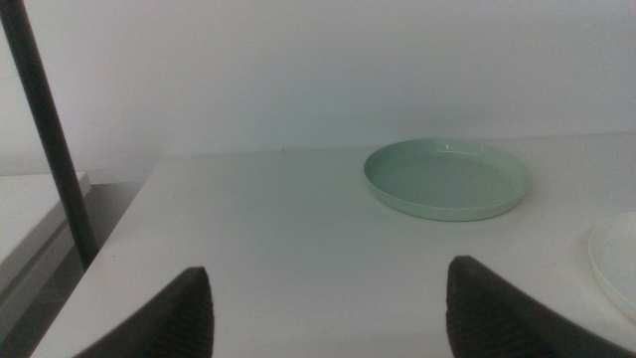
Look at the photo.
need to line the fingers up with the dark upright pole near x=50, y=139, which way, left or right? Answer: Relative to the gripper, the dark upright pole near x=50, y=139 is on the left.
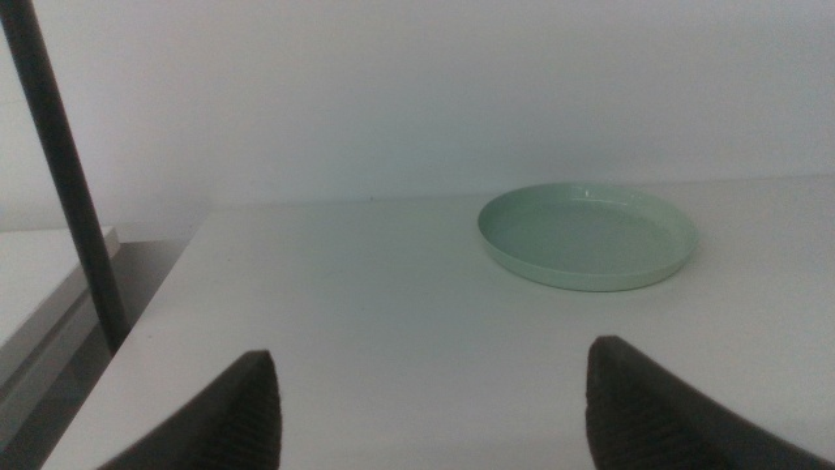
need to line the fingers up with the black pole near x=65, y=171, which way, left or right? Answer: Relative to the gripper, the black pole near x=65, y=171 is on the left.
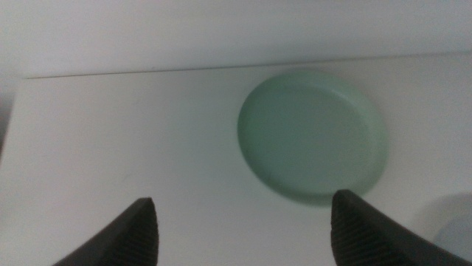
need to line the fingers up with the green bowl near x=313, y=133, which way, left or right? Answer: Relative to the gripper, the green bowl near x=313, y=133 is on the right.
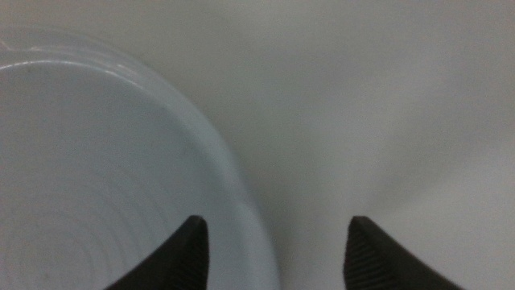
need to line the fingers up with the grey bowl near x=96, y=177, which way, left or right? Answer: Relative to the gripper, the grey bowl near x=96, y=177 is on the left.
